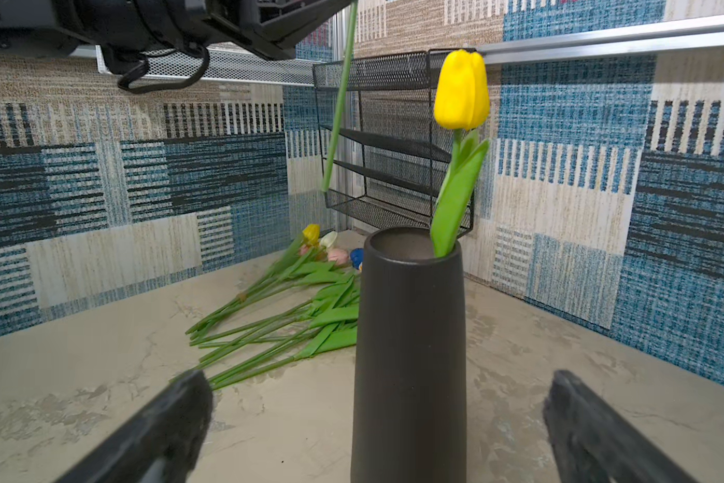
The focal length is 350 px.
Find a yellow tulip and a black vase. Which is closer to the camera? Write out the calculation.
Yellow tulip: pixel (460, 94), depth ≈ 20.0 cm
Black vase: pixel (408, 425), depth ≈ 24.0 cm
Compare the depths: 20.0 < 24.0
Closer to the camera: yellow tulip
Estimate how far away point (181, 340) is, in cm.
49.6
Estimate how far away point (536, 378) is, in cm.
42.7
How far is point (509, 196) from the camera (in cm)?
62.9
